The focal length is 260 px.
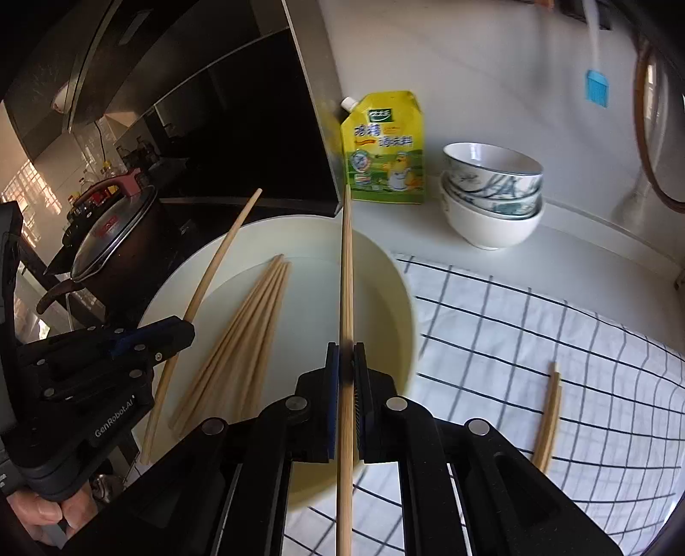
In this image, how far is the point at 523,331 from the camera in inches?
8.59

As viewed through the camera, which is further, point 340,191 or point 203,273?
point 340,191

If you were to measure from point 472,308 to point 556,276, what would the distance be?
5.74 inches

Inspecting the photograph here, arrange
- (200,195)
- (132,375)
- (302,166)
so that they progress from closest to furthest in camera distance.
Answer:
1. (132,375)
2. (302,166)
3. (200,195)

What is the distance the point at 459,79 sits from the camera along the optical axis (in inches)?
8.93

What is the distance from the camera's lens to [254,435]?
0.201 ft

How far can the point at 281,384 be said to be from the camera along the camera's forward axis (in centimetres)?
22.1

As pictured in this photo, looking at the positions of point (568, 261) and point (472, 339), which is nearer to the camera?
point (472, 339)

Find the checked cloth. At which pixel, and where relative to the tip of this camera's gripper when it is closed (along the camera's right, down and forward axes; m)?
[535, 332], offset (0.194, 0.006, 0.084)

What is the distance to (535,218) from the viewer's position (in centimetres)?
21.9

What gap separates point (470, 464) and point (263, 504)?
0.177 feet

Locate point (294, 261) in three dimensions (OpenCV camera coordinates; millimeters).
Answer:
(-58, -36, 309)

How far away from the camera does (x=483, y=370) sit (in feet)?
0.695

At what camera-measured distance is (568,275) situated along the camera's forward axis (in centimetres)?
25.0

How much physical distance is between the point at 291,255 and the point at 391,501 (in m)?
0.279

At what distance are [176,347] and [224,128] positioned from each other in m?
0.393

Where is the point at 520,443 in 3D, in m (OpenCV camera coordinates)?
(0.153, 0.132, 0.161)

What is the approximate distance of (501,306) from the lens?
9.27 inches
